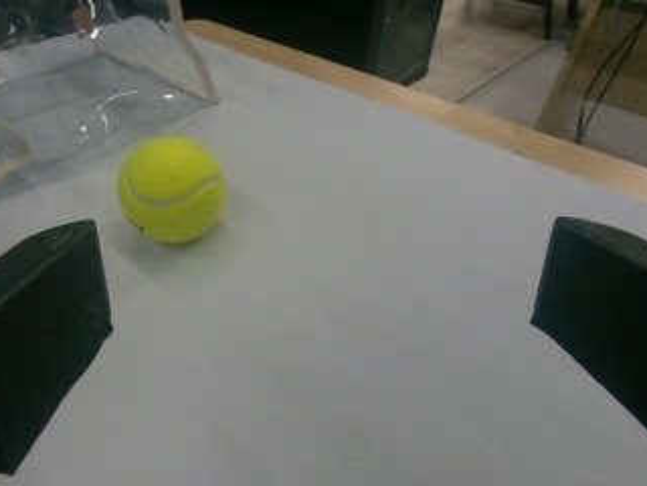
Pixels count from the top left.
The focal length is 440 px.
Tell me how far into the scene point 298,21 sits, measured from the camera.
around 152.5cm
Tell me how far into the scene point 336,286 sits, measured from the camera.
around 27.1cm
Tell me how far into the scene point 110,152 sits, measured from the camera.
around 36.1cm
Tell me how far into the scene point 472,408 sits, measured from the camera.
around 22.0cm
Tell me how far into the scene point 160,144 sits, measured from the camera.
around 25.6cm
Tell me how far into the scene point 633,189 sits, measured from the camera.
around 40.7cm
